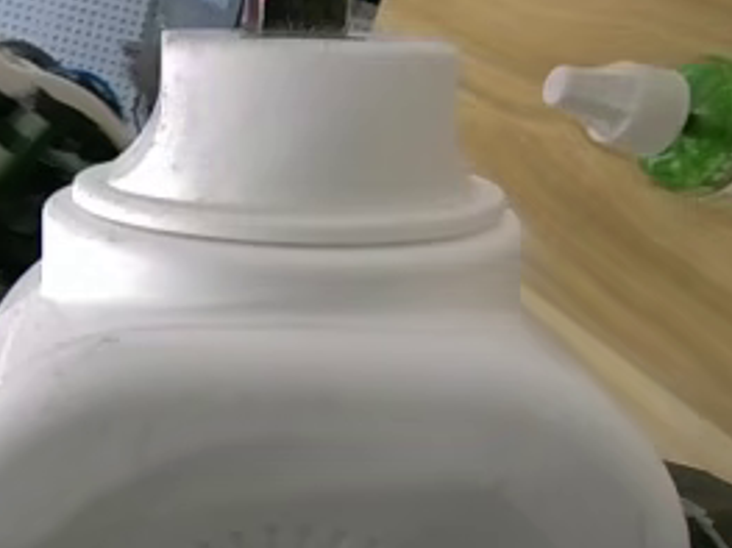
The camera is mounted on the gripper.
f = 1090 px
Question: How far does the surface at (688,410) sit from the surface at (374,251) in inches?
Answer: about 14.1 inches

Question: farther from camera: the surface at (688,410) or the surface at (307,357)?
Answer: the surface at (688,410)

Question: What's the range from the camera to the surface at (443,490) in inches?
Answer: about 2.8 inches

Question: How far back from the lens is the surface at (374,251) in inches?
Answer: about 2.9 inches

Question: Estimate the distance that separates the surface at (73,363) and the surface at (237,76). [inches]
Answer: about 0.9 inches

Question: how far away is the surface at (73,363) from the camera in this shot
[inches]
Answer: about 2.7 inches

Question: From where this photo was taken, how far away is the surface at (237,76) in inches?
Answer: about 2.9 inches

